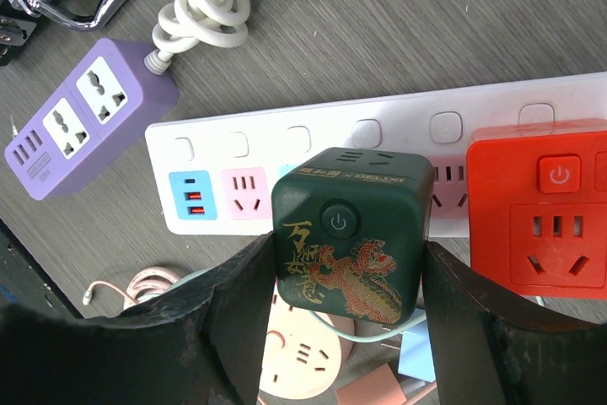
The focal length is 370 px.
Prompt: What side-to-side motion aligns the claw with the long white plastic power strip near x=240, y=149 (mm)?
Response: Something like 69 mm to the left.

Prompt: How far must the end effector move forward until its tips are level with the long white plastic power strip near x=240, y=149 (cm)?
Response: Looks like 8.6 cm.

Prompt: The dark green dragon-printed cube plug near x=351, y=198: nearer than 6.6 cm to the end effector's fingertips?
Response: yes

